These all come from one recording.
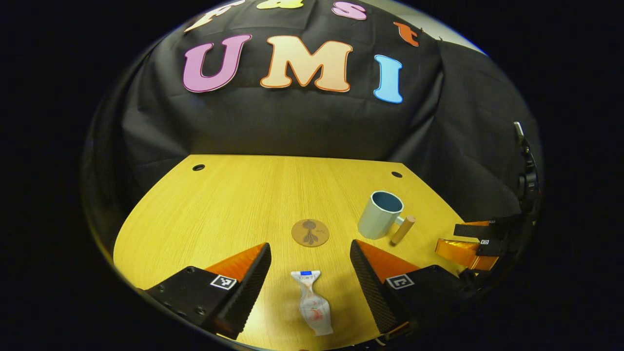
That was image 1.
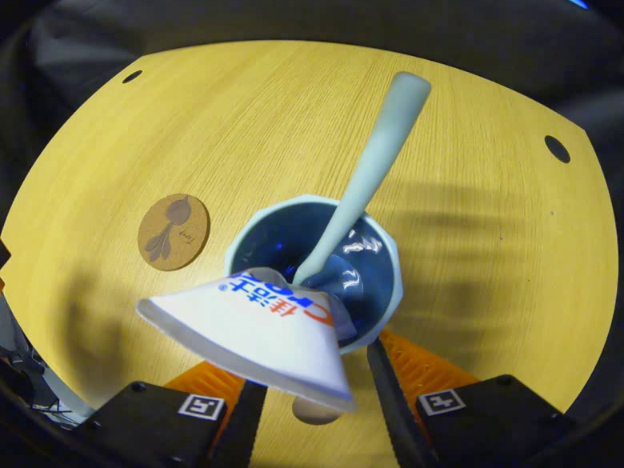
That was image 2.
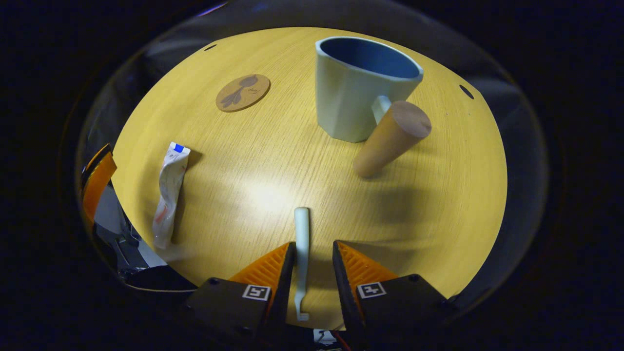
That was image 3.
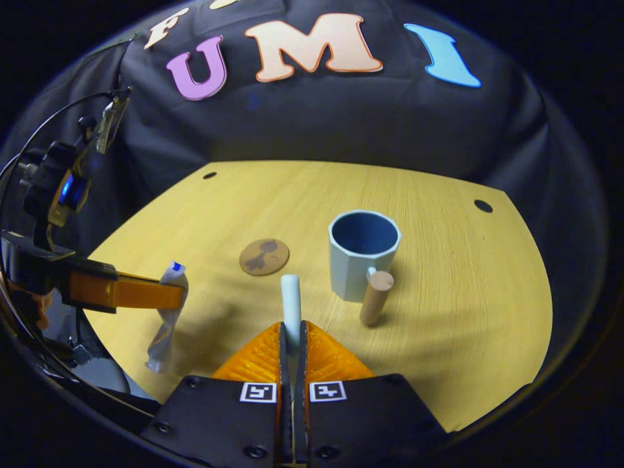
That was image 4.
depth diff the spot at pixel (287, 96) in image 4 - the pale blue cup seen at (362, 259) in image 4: 33.0 cm.
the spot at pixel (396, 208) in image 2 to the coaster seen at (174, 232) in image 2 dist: 20.2 cm.
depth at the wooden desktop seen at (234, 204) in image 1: 37.3 cm.
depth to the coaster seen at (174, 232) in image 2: 21.6 cm.
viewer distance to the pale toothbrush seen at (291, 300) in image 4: 13.2 cm.
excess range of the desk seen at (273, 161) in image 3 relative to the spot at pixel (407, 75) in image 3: 7.5 cm.
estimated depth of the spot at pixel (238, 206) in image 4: 43.9 cm.
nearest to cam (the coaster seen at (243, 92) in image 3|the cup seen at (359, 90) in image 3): The cup.
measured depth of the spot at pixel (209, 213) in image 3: 13.9 cm.
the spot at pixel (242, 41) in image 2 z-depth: 37.0 cm.
